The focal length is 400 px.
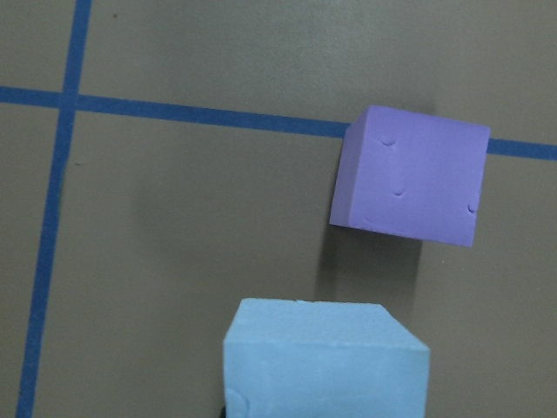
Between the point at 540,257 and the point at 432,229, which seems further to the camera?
the point at 540,257

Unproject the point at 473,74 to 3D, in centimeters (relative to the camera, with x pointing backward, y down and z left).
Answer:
(-25.5, -8.5, -12.4)

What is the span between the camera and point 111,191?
0.802 ft

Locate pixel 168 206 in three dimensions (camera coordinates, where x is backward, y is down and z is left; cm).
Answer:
(-24.6, 0.0, 6.7)

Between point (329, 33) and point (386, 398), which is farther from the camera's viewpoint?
point (329, 33)

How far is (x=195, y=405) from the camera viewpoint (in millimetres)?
243

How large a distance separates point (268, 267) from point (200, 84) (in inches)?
4.75

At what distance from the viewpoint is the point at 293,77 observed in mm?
251

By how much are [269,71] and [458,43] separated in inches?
4.81

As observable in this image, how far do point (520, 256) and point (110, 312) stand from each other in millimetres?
256

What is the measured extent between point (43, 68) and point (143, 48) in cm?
6.1

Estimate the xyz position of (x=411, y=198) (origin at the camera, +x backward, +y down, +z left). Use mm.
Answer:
(-190, -4, -63)

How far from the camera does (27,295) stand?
24.1 cm

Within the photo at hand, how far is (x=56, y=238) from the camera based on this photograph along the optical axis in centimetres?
24.3

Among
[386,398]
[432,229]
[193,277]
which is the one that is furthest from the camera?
[193,277]

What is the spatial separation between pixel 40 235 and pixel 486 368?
0.940 feet

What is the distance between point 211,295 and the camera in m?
0.24

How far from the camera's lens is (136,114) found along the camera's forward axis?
0.809 ft

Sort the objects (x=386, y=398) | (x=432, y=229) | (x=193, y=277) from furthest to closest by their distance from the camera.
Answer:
(x=193, y=277), (x=432, y=229), (x=386, y=398)

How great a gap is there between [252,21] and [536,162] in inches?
7.90

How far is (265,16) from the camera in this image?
252mm

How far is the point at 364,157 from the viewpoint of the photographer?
19.0cm

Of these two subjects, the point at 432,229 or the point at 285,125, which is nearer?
the point at 432,229
